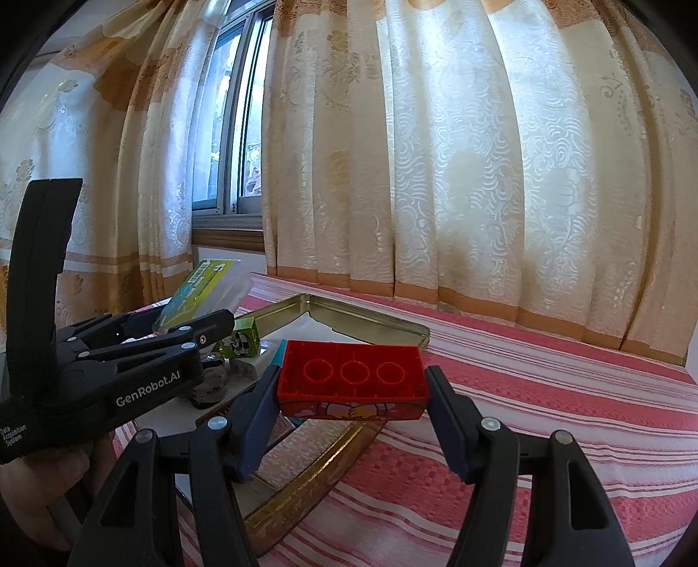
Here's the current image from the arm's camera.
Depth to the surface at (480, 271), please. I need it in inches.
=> approximately 17.3 inches
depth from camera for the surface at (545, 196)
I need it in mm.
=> approximately 345 millimeters
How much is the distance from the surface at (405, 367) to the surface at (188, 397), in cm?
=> approximately 21.2 centimeters
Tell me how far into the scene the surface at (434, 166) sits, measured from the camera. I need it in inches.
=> approximately 17.3 inches
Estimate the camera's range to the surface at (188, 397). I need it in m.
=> approximately 0.208 meters
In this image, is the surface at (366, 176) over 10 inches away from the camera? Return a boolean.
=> true
